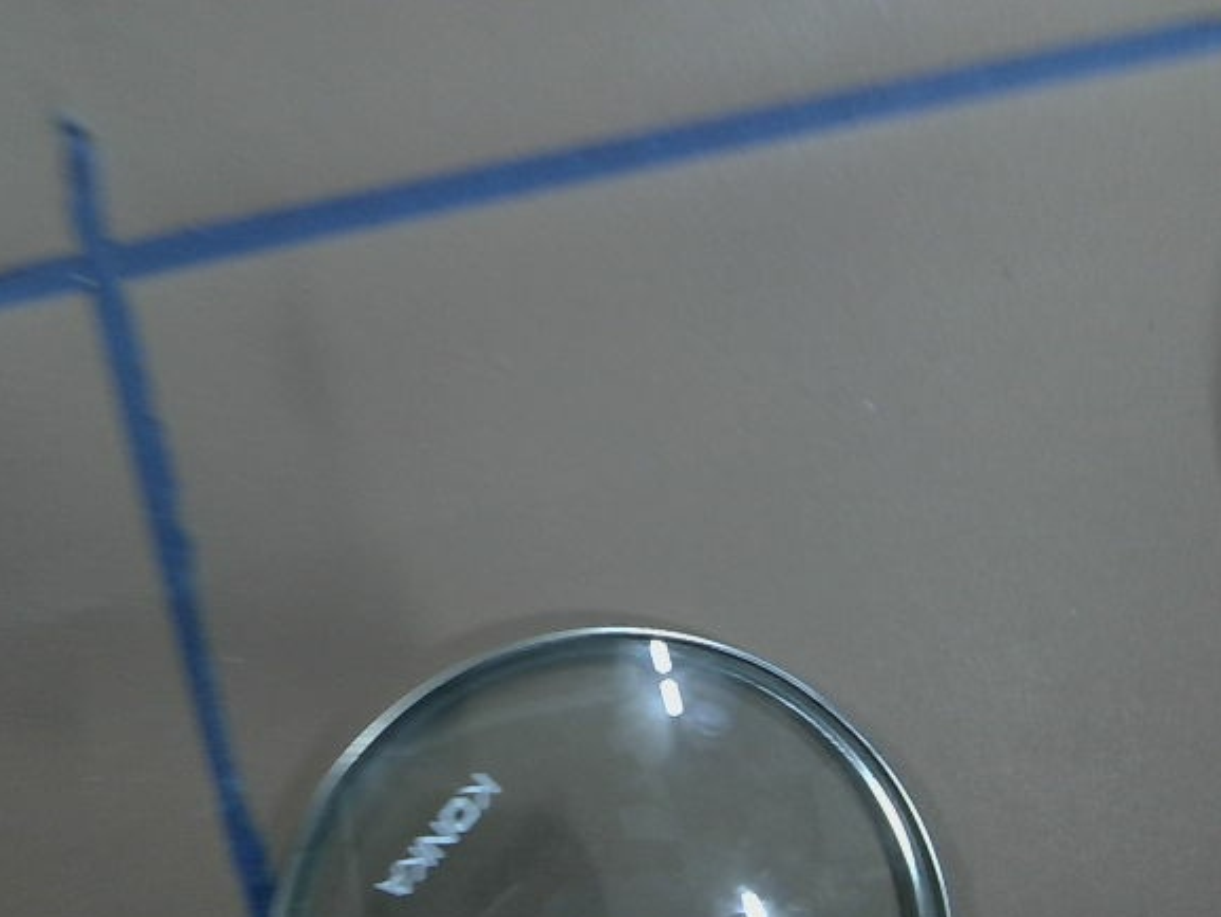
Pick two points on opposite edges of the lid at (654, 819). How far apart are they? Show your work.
Real size ≈ 15.6 cm
Edge pixels: (309, 819), (917, 819)
Size in the image = 917 - 309 = 608 px
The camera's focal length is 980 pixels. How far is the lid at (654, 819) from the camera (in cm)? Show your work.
Depth = focal length · real size / size in the image = 980 · 15.6 / 608 = 25.1 cm
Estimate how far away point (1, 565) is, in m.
0.244
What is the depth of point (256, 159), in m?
0.251
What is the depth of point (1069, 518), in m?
0.269
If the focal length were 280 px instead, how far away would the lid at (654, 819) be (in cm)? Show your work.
Depth = focal length · real size / size in the image = 280 · 15.6 / 608 = 7.2 cm
